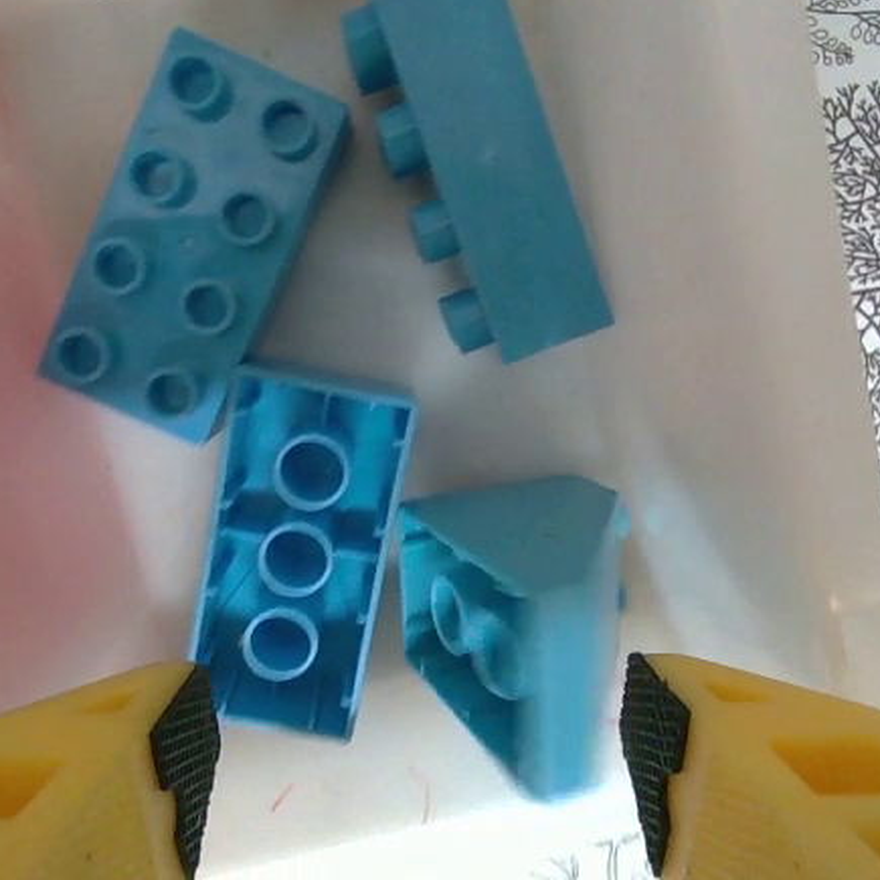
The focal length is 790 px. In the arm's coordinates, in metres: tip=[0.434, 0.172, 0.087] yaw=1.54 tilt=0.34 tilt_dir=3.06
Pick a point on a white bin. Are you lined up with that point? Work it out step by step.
White bin: pixel (709, 334)
Going straight down, the gripper lands at: (411, 564)
Error right in the image ≈ 0.061 m
Error up in the image ≈ 0.040 m
Image right, in the arm's axes = (cos(yaw), sin(yaw)) = (cos(1.54), sin(1.54)) = (0.031, 1.000)
Image up, in the arm's axes = (-sin(yaw), cos(yaw)) = (-1.000, 0.031)
Move = error right × image right + error up × image up = 0.061 × (0.031, 1.000) + 0.040 × (-1.000, 0.031) = (-0.038, 0.062) m
Goal = tip + move = (0.434, 0.172) + (-0.038, 0.062) = (0.396, 0.234) m
Distance to move = √((-0.038)² + 0.062²) = 0.073 m
Lined up (within 0.02 m)? 0.073 ≥ 0.02, so no
